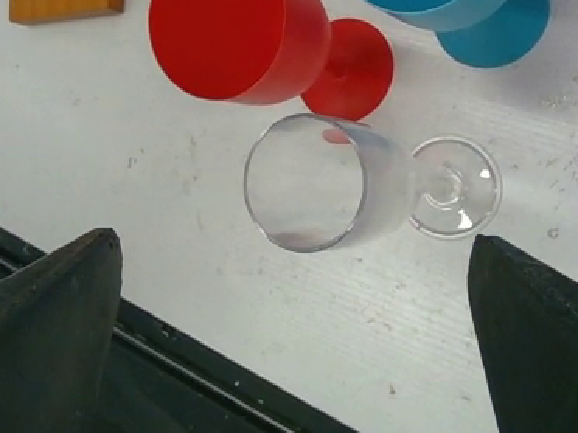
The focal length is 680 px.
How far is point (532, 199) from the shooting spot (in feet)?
1.373

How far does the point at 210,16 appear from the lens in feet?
1.103

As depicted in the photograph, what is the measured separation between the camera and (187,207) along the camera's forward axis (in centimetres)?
54.3

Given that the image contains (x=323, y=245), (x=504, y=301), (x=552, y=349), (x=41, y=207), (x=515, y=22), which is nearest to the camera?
(x=552, y=349)

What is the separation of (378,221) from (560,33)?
0.722 feet

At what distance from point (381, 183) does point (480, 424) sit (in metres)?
0.243

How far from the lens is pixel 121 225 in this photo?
0.575 m

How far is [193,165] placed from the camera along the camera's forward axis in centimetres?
53.9

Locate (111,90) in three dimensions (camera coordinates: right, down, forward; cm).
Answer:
(-15.3, -10.9, 57.8)

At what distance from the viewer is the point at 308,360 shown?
49.5 centimetres

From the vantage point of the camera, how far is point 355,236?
0.260 m

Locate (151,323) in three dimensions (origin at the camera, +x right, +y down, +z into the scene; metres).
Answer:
(-0.113, 0.087, 0.568)

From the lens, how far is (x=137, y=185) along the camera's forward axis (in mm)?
567

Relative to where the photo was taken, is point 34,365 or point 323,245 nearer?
point 34,365

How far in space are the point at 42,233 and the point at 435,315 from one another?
1.197 feet

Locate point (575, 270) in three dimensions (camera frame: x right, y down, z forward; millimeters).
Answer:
(174, 33, 409)

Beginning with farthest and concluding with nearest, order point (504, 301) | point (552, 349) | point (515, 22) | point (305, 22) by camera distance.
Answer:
point (515, 22) > point (305, 22) > point (504, 301) > point (552, 349)

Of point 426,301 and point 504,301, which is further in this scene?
point 426,301

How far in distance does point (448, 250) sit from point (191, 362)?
22.9 cm

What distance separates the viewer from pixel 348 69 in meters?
0.469

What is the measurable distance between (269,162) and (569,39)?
24.4 centimetres

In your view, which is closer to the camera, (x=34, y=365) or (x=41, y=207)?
(x=34, y=365)

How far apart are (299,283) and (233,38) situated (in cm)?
21.9
